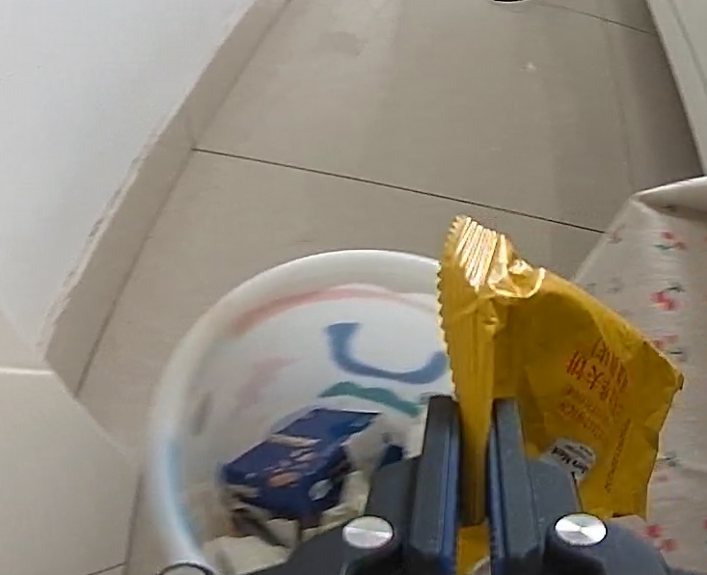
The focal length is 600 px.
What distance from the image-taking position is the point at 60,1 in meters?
0.383

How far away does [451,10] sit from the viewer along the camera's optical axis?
0.968 m

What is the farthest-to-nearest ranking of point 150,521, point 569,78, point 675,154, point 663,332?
point 569,78 > point 675,154 > point 150,521 > point 663,332

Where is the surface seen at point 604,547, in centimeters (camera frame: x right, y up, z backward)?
(3.1, -3.5, -6.8)

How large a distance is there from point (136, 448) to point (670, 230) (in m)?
0.475

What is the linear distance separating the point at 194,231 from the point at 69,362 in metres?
0.212

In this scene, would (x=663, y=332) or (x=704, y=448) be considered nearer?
(x=704, y=448)

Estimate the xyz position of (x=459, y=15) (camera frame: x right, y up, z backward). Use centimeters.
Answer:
(17.2, 47.9, -95.8)

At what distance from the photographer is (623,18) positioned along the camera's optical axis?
3.378 ft

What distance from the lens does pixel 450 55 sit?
88.6cm

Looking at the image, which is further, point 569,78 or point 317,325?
point 569,78

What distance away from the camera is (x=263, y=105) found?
78.2 centimetres

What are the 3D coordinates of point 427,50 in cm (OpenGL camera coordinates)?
(10.8, 37.6, -88.6)

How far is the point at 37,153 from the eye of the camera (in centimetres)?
42.0

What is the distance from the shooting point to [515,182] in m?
0.738

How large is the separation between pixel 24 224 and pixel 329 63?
1.818 feet

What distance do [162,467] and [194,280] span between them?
1.417ft

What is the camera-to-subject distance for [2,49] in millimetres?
337

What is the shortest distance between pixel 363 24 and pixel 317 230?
44.1 cm

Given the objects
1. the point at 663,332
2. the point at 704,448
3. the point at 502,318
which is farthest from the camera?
the point at 663,332

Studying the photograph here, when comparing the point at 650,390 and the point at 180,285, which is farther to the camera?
the point at 180,285

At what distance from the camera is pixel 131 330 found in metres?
0.583

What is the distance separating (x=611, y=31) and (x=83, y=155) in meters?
0.970
